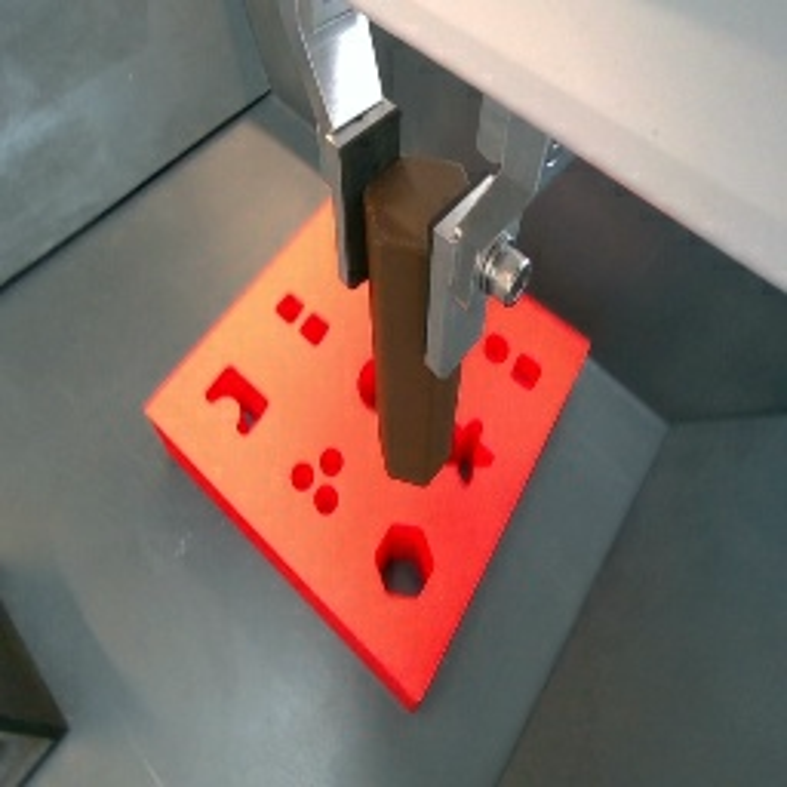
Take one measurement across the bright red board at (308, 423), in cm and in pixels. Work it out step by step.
Real size ≈ 23.4 cm
Endpoints: (187, 362), (506, 522)
Size in pixels = √((506 − 187)² + (522 − 362)²) = 357 px
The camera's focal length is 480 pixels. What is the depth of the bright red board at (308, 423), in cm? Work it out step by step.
Depth = focal length × real size ÷ size in pixels = 480 × 23.4 ÷ 357 = 31.5 cm
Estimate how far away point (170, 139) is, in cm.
49.3
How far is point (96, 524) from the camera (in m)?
0.345
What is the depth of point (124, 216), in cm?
46.7
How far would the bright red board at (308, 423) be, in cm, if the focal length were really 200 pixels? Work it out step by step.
Depth = focal length × real size ÷ size in pixels = 200 × 23.4 ÷ 357 = 13.1 cm
